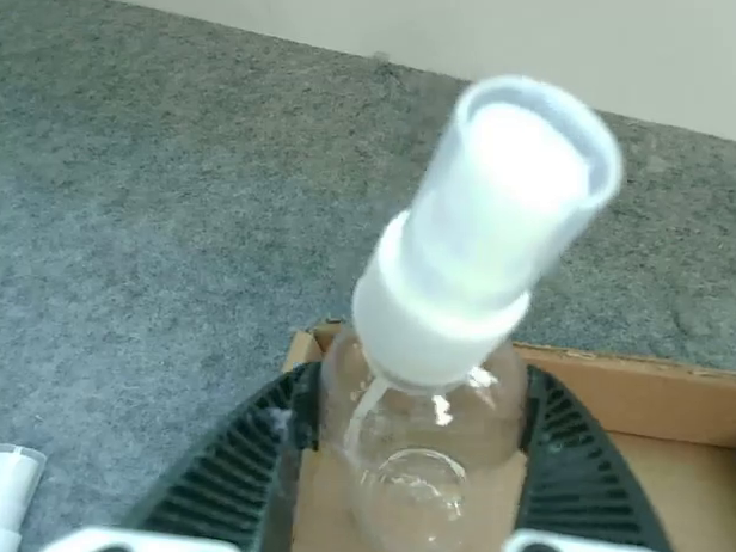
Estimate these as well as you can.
Guess how far the bottle at column 405, row 473 is from the lens. Answer: ~10.6 centimeters.
is the camera less than 60 centimeters away from the spot at column 381, row 152
Reply YES or NO. Answer: YES.
How far back from the lens is the spot at column 241, row 182? Answer: ~26.8 centimeters.
Can you tell me which is farther away, the spot at column 644, row 84 or the spot at column 132, row 326? Answer: The spot at column 644, row 84.
